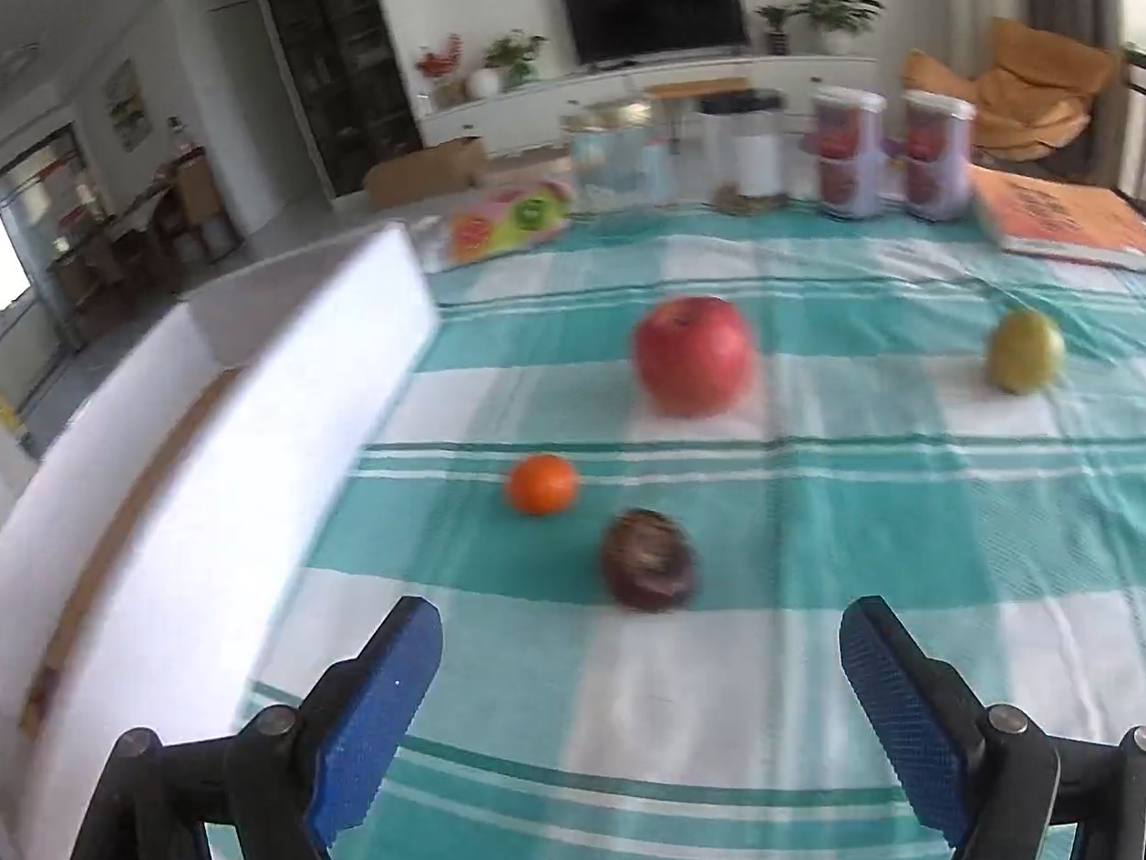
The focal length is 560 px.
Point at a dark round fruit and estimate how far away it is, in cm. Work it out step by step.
Location: (648, 560)
Endpoints: (648, 509), (648, 612)
Apparent size = 612 - 509 = 103 px
Actual size ≈ 4.3 cm
Distance = focal length * actual size / apparent size = 560 * 4.3 / 103 = 23.4 cm
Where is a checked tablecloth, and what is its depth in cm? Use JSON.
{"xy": [1038, 553], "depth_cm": 20.6}
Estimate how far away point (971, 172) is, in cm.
43.9
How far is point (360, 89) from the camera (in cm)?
240.2
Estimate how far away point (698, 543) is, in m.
0.247
